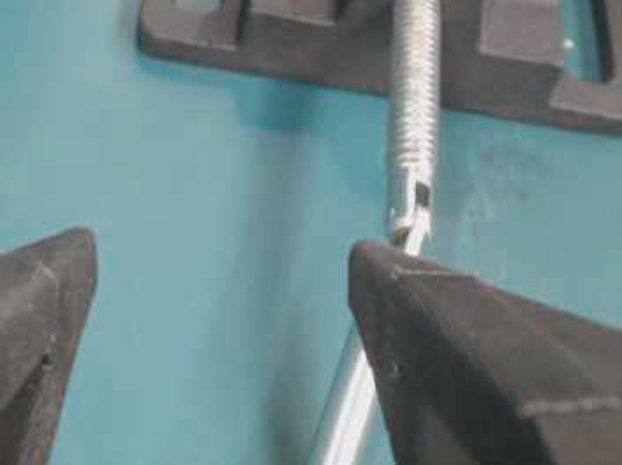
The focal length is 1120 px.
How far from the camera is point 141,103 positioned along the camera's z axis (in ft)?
1.080

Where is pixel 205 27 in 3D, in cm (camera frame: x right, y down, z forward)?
(-3.2, -6.3, 34.2)

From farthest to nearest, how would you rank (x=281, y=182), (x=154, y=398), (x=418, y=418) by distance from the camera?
(x=281, y=182), (x=154, y=398), (x=418, y=418)

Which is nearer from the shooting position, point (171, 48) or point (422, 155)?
point (422, 155)

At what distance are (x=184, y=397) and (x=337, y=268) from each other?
2.29 inches

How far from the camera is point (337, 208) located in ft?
1.053

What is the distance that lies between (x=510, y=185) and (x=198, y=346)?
0.363 feet

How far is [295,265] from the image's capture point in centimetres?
30.7

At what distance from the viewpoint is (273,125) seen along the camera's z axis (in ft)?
1.097

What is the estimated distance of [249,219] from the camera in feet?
1.026

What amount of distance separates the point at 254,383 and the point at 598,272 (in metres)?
0.108

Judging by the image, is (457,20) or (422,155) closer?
(422,155)

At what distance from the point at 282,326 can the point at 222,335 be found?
0.016 m

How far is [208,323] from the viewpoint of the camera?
29.1 centimetres

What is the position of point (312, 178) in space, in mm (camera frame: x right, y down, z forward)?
(1, -16, 326)

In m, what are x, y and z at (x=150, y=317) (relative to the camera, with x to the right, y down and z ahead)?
(-0.041, 0.022, 0.288)

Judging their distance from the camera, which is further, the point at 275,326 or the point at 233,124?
the point at 233,124

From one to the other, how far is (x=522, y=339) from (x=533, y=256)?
0.752 feet

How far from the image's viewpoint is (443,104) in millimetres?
351

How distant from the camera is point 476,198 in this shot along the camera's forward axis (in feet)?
1.094

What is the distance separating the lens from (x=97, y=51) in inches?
13.28

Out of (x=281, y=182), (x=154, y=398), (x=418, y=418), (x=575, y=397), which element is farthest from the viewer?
(x=281, y=182)
